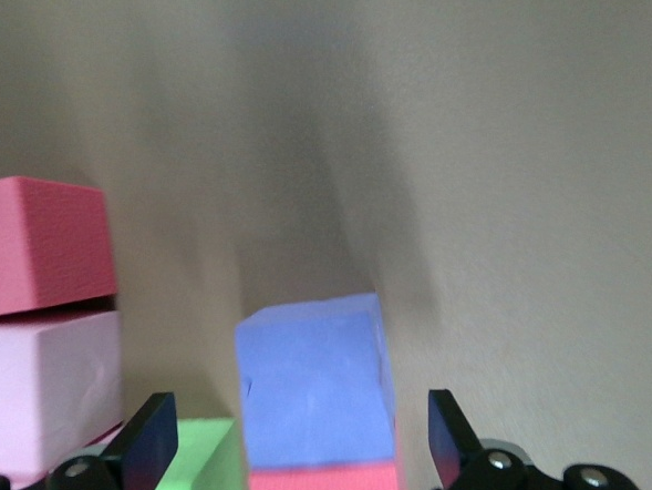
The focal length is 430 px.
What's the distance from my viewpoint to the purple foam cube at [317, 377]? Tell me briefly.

Looking through the camera, the purple foam cube at [317, 377] is about 164mm away.

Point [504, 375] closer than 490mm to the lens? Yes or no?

yes

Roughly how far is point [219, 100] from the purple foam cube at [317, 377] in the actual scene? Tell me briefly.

Point [219, 100] and the purple foam cube at [317, 377] sit about 158mm from each other.

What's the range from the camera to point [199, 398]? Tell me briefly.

From the viewpoint of this photo, point [199, 398] is 237mm away.

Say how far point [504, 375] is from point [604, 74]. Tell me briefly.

The actual distance between point [504, 375] and point [604, 74] is close to 157mm.

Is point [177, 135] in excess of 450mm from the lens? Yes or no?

no

